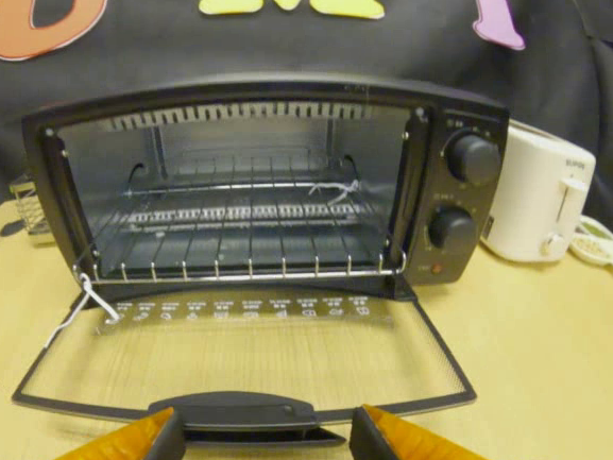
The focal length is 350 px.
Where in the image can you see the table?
(567, 372)

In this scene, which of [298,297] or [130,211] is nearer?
[298,297]

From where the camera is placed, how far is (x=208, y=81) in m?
0.177

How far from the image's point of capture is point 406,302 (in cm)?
28.6

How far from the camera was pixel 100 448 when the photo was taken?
0.262 feet

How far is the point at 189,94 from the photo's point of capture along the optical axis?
0.178m

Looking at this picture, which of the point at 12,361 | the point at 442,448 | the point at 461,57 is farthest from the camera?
the point at 461,57

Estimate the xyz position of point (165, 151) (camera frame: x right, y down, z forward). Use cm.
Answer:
(-17.2, -12.0, 40.4)

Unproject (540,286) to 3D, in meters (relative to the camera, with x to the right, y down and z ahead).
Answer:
(0.263, 0.056, 0.320)

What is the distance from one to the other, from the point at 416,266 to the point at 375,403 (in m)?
0.126

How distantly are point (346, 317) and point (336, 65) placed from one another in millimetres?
520

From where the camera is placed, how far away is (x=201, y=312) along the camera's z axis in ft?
0.851

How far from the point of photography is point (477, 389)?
0.202 metres

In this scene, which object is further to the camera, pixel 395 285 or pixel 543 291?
pixel 543 291

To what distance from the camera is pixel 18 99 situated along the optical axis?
441 millimetres

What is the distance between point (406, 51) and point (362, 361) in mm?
636

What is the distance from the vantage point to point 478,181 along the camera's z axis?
0.717 ft

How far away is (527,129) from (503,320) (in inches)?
11.14
